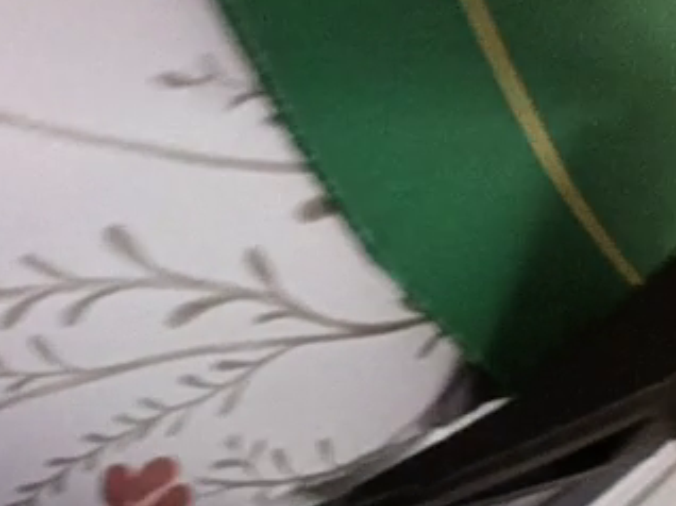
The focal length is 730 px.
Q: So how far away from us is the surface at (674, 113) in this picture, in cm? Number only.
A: 15.3
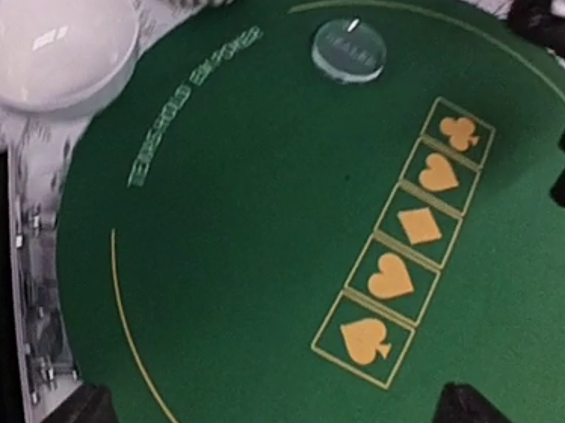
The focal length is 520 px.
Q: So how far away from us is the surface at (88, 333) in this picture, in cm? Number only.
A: 29.4
